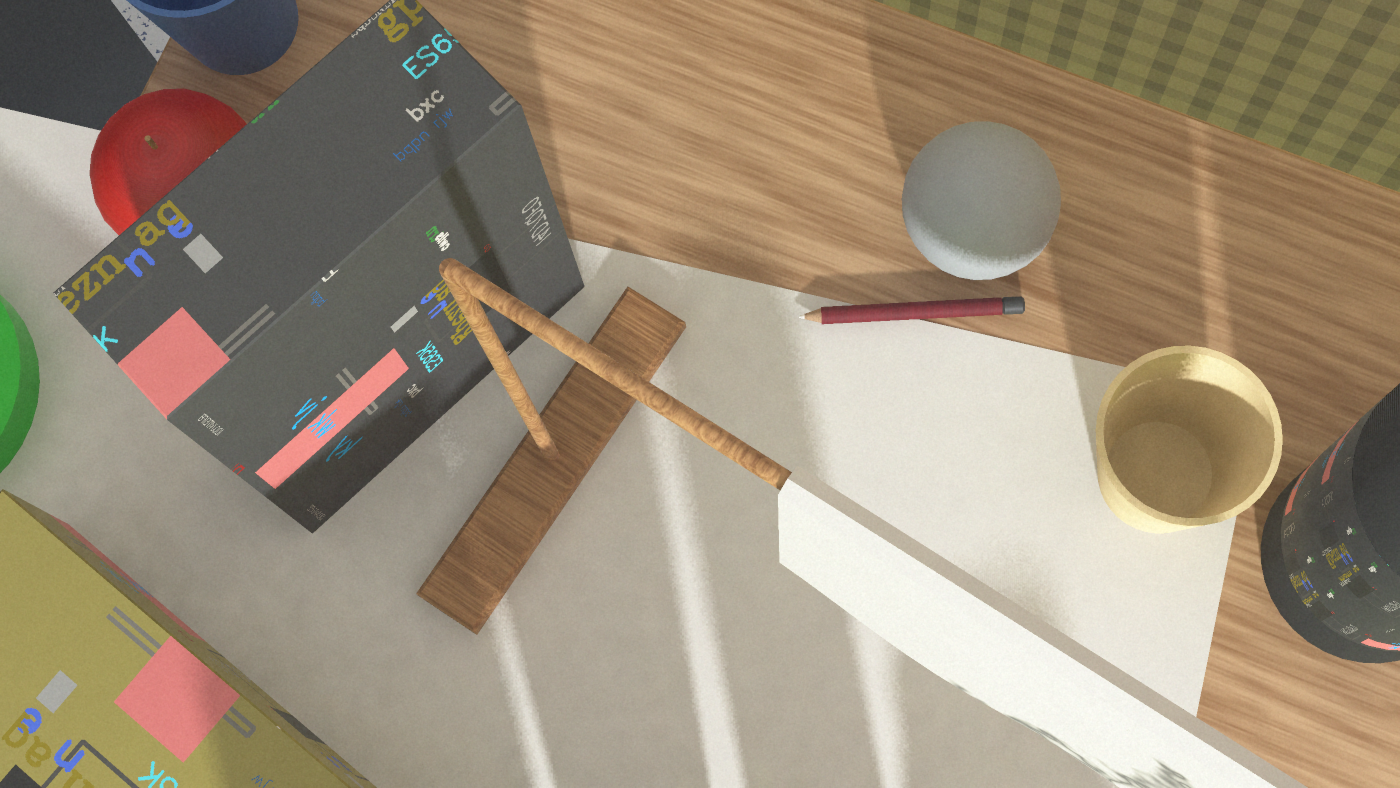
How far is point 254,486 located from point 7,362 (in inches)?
6.59

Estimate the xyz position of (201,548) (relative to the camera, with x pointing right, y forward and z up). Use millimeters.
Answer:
(-214, 917, -66)

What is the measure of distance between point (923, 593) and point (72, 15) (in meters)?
1.03

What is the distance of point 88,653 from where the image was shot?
0.83 m

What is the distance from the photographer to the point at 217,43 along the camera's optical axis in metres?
0.92

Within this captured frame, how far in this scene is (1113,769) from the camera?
2.242 ft

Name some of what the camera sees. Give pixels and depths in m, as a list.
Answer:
- pen [917, 310]: 0.920 m
- ball [981, 200]: 0.870 m

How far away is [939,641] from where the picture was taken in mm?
668

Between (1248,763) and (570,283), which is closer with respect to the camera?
(1248,763)

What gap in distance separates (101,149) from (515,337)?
19.1 centimetres

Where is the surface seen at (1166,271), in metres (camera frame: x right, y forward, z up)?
(0.202, 0.927, 0.053)

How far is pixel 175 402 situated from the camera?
708 millimetres

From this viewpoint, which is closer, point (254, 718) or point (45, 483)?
point (254, 718)

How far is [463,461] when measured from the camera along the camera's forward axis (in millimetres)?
921

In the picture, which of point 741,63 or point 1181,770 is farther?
point 741,63

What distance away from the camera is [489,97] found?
2.390 ft

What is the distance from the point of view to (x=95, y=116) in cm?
155.8

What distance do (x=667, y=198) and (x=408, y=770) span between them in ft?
0.89
